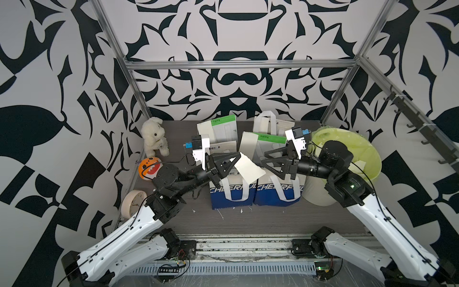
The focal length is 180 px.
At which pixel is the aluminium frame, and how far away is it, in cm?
(126, 64), 94.4 cm
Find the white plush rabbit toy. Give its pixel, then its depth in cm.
(153, 133), 92.8 cm
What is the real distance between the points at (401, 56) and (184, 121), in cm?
116.0
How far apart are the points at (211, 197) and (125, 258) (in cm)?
34.7
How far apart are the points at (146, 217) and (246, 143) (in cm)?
49.8
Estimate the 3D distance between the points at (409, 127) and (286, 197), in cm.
50.2
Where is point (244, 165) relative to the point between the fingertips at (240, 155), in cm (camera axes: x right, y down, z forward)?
1.2, 3.2, 0.9
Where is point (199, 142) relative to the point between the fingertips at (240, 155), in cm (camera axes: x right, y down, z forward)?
-10.8, -3.7, -5.9
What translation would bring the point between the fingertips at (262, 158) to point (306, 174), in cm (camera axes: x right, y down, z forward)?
11.8, 4.2, -4.4
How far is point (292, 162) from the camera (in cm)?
51.2
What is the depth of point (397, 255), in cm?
40.7
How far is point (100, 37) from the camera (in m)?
0.807
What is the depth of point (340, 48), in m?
0.924
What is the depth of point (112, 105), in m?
0.878
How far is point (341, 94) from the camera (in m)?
1.095
